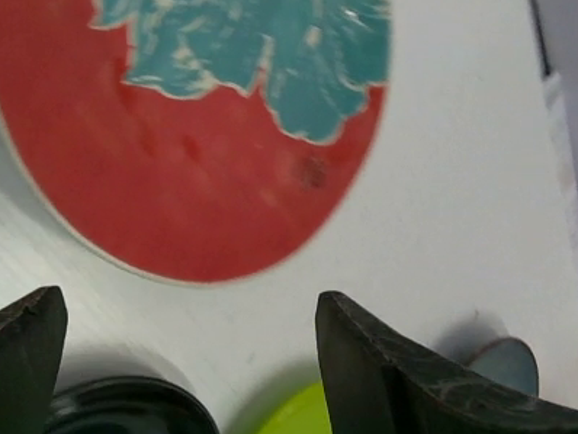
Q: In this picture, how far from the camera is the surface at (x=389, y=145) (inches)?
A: roughly 14.7 inches
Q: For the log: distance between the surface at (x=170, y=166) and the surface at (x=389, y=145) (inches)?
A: roughly 7.0 inches
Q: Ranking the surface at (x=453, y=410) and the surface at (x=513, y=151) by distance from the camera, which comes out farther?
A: the surface at (x=513, y=151)
